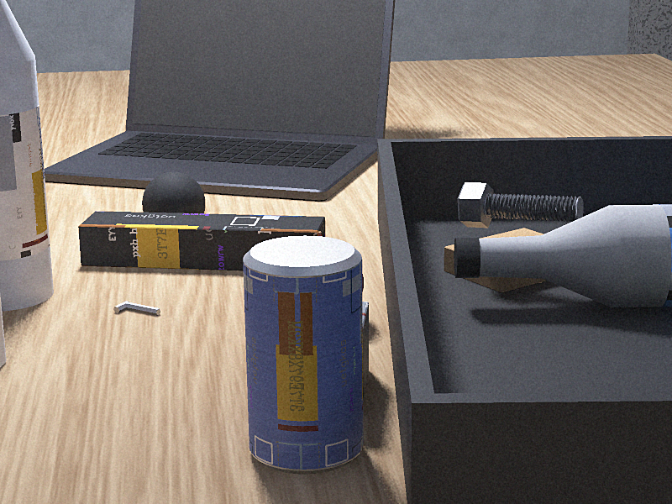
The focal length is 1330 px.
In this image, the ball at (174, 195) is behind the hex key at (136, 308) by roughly 16.4 cm.
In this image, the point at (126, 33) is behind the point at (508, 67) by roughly 192.1 cm.
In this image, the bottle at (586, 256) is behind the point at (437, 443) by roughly 30.2 cm.
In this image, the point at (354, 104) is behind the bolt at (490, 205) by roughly 47.3 cm.
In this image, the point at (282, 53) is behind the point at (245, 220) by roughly 40.8 cm.
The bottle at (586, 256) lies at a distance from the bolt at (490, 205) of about 9.6 cm.
